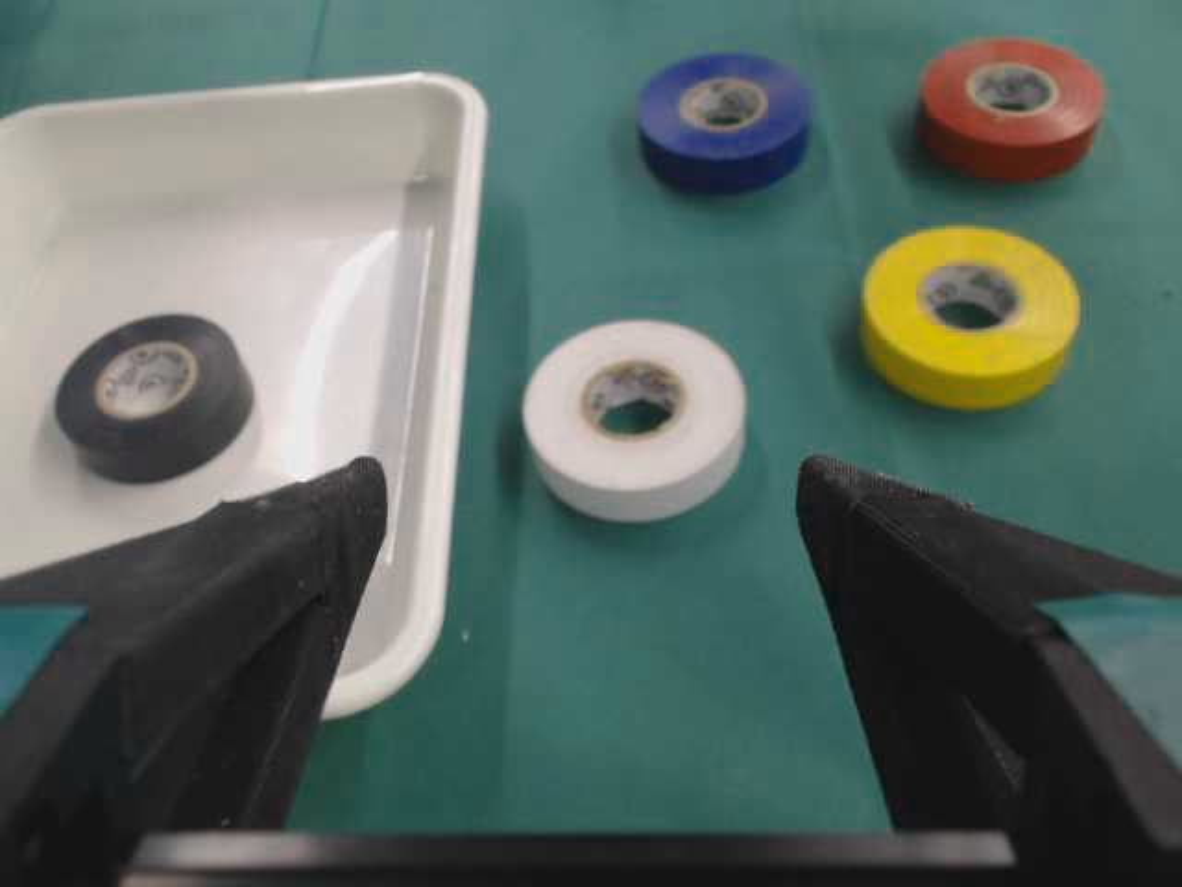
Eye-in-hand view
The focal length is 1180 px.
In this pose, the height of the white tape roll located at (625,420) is 0.020 meters.
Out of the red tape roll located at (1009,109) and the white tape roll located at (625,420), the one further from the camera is the red tape roll.
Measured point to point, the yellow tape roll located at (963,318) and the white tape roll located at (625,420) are 0.133 meters apart.
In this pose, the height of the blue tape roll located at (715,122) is 0.020 meters.
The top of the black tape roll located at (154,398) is 0.024 meters above the table.
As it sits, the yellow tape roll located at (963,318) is 0.020 meters tall.
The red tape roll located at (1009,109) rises 0.020 meters from the table.
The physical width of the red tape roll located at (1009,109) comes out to 0.070 meters.
